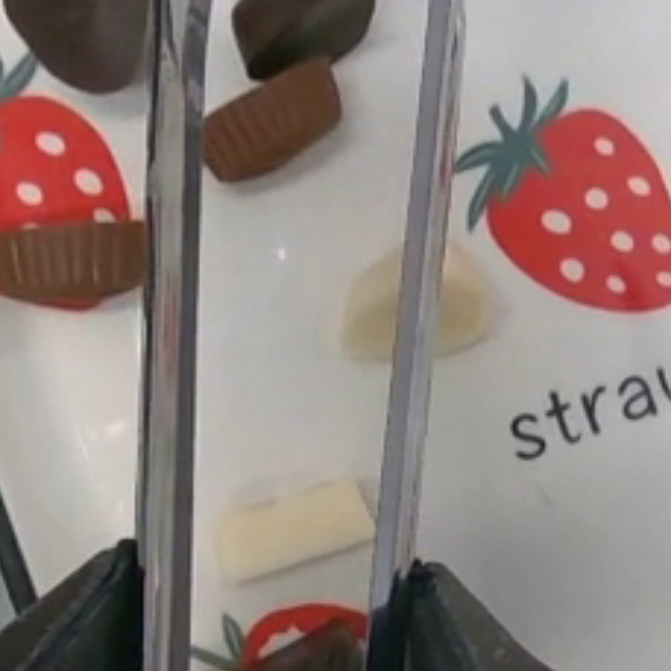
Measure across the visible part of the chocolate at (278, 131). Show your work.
Real size: about 1.7 cm
Edge pixels: (255, 89), (293, 159)
Size in the image = sqrt((293 - 255)^2 + (159 - 89)^2) = 80 px
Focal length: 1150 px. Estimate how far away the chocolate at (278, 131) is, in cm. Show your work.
Depth = focal length * real size / size in the image = 1150 * 1.7 / 80 = 24.4 cm
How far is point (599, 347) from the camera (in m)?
0.286
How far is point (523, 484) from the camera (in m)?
0.282
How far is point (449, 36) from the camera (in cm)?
28.0
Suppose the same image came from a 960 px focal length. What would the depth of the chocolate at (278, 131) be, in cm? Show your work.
Depth = focal length * real size / size in the image = 960 * 1.7 / 80 = 20.4 cm
